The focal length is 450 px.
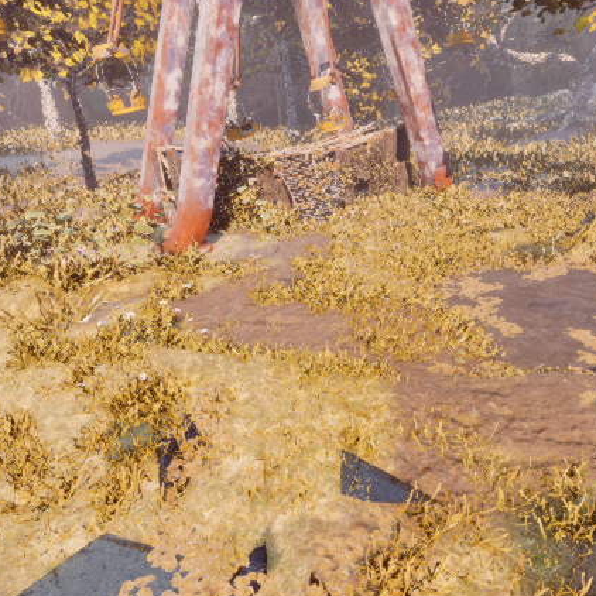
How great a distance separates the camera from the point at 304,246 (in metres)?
19.6

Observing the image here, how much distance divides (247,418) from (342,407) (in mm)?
1715

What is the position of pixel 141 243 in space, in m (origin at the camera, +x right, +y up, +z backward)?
(-5.30, 1.77, -15.63)

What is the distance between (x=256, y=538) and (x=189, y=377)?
13.9ft

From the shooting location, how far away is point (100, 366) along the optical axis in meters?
10.1

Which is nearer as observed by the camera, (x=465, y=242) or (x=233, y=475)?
(x=233, y=475)

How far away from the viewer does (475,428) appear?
747cm

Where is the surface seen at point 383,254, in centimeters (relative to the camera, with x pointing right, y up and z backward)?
(324, 155, -1737)

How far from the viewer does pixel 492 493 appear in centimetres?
612

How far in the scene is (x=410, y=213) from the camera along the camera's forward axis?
22839mm

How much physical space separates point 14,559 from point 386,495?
519 centimetres

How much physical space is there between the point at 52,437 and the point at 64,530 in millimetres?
2630

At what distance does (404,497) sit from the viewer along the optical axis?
615cm

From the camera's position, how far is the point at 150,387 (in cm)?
922

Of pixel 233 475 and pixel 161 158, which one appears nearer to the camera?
pixel 233 475

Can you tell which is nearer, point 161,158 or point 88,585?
point 88,585

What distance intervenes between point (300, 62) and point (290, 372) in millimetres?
72473

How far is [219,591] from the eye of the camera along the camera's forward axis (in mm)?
4932

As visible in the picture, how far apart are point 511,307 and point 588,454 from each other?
279 inches

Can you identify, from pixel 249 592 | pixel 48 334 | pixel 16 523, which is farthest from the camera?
pixel 48 334

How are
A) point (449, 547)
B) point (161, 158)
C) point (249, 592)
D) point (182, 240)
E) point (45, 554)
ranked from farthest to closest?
1. point (161, 158)
2. point (182, 240)
3. point (45, 554)
4. point (449, 547)
5. point (249, 592)

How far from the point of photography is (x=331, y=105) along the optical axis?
30.4 metres

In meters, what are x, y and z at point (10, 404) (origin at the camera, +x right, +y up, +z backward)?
(-6.32, -2.38, -9.76)
